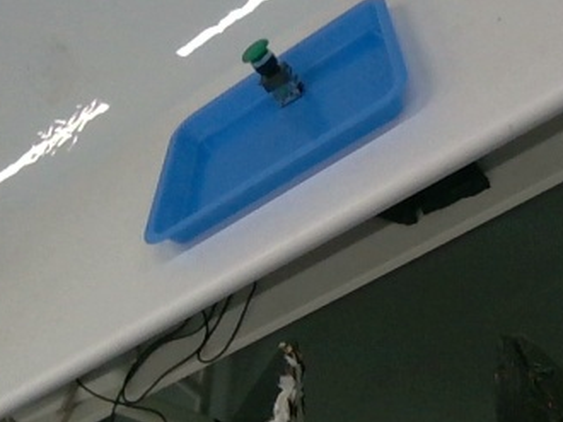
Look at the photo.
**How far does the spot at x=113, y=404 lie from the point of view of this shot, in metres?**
around 0.930 m

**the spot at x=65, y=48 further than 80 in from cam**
no

